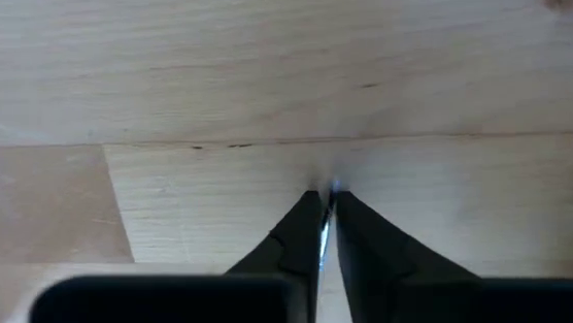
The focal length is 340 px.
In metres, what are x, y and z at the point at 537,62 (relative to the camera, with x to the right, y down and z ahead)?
(0.069, -0.027, 0.087)

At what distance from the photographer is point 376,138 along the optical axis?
100 mm

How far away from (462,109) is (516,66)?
18 mm

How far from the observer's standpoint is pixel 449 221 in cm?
11.0

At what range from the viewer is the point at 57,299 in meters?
0.036

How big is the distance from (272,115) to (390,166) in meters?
0.040

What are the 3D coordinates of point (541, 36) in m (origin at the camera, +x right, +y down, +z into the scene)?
(0.068, -0.033, 0.084)

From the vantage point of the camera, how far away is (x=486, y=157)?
3.93 inches

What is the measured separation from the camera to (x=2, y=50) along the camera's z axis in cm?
9.6

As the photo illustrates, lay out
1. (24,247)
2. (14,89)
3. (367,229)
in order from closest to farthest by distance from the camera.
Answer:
(367,229) → (14,89) → (24,247)

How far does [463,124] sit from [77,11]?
0.368ft

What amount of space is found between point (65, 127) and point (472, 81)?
0.399ft

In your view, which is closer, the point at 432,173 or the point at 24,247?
the point at 432,173

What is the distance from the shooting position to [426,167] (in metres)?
0.103

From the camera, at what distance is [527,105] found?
9.2 centimetres

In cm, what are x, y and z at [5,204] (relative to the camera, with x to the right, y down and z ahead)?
(-9.6, 1.5, 11.9)

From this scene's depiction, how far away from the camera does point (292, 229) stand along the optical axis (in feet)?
0.255

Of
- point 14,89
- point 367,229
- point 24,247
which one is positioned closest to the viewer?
point 367,229

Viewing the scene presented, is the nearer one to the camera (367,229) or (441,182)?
(367,229)

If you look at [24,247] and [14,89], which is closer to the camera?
[14,89]

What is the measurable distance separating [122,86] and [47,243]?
0.227 feet

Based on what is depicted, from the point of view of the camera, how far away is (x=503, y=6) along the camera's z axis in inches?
3.24

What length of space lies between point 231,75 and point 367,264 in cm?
6.1
